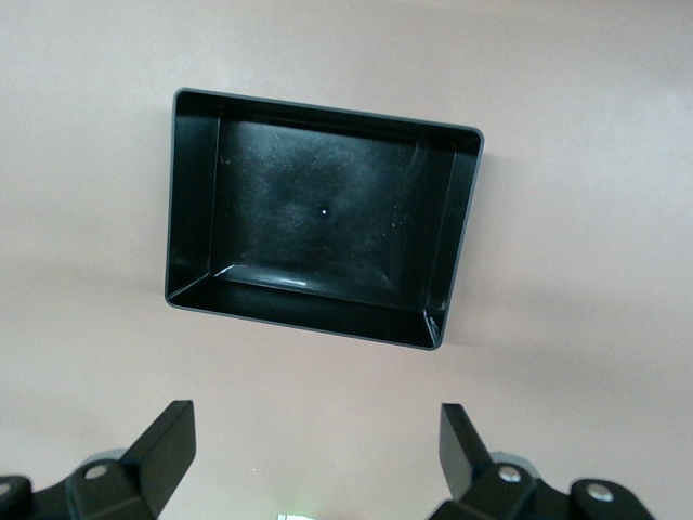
**Question:** depth from camera for the surface at x=76, y=459
Give it in millimetres. Roughly is fine.
**Answer:** 664 millimetres.

**Question:** distance from camera to the surface at x=630, y=472, in millimetres? Roughly is fine.
**Answer:** 577 millimetres.

**Question:** Find the depth of the surface at x=140, y=484. Give it in millimetres. Roughly is fine.
**Answer:** 113 millimetres.

**Question:** Find the depth of the surface at x=102, y=492. Give it in millimetres. Roughly is fine.
**Answer:** 99 millimetres.

**Question:** The surface at x=383, y=277: less than 1300 millimetres from camera? Reply YES or NO.
**Answer:** YES.

**Question:** what depth is the surface at x=76, y=60 at
Give it in millimetres. Roughly is fine.
**Answer:** 530 millimetres.

